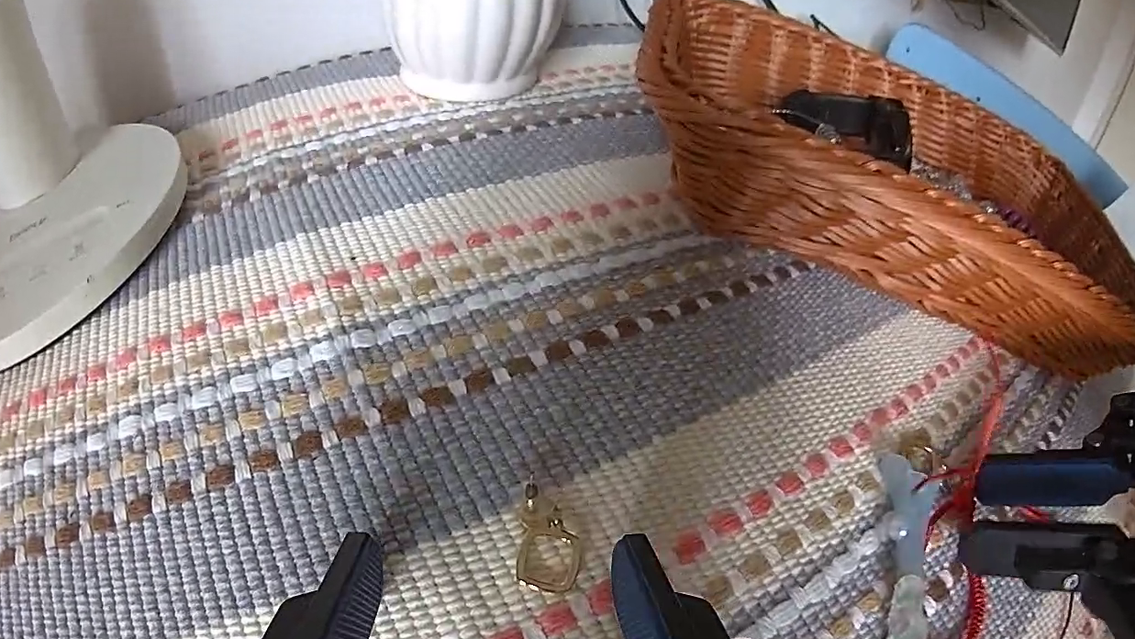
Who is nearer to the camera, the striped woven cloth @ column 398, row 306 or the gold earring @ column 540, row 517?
the gold earring
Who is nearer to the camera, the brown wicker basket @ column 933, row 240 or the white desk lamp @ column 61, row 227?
the brown wicker basket
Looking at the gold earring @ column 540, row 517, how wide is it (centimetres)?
roughly 1.4 centimetres
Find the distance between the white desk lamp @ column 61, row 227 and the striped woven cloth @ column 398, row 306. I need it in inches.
roughly 6.1 inches
